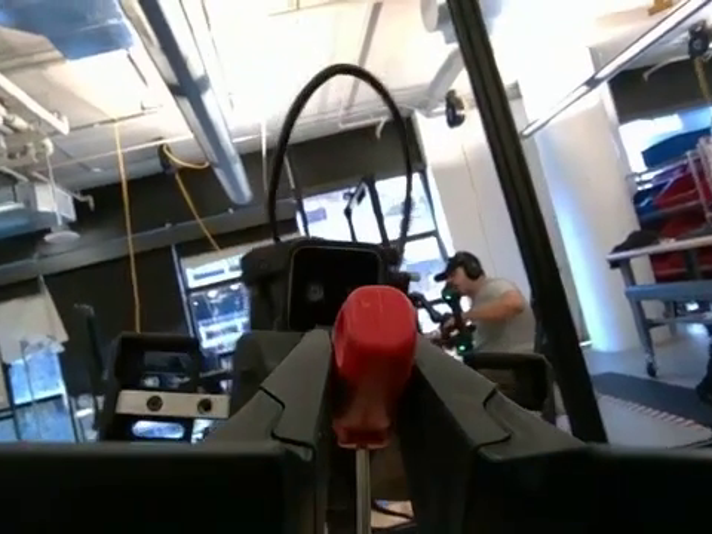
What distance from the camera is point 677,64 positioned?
14.486 feet

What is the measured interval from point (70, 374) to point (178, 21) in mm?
3068

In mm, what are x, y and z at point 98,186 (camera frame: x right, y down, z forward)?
(-2336, -733, 4166)

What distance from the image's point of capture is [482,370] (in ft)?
0.662

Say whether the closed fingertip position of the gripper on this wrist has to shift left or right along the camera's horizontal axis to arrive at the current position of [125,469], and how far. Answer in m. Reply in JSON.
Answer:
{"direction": "left", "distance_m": 0.018}

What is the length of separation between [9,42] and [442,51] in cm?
293.5

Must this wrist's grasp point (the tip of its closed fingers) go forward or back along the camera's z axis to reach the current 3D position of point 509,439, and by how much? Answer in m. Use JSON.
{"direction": "back", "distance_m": 0.048}

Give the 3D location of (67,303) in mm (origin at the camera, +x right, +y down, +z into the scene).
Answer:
(-2515, 317, 3966)

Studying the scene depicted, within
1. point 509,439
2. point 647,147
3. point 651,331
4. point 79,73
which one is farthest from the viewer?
point 647,147

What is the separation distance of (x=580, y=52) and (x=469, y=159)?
46.54 inches

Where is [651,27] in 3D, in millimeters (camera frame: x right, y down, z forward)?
(2115, -1722, 3631)

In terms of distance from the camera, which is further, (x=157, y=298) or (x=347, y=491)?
(x=157, y=298)

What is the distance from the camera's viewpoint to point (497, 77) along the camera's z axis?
2.424ft

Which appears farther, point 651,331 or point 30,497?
point 651,331

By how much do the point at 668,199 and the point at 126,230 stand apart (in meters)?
4.444

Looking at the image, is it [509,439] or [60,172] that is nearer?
[509,439]

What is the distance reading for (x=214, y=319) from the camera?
409.1cm

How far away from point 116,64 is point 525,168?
308.4 centimetres

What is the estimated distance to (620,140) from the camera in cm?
414.8

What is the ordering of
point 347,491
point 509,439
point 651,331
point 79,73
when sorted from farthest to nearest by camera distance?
point 651,331 > point 79,73 > point 347,491 > point 509,439

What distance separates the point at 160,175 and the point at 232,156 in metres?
1.415

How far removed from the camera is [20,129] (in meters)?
3.141

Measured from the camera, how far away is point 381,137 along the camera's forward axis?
4.585 meters

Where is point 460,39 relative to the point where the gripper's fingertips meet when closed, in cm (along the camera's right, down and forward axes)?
(15.9, -37.4, 65.2)

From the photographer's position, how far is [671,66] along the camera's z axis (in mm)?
4415

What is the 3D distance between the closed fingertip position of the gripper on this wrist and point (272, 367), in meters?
0.071

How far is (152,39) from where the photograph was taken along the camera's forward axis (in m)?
1.835
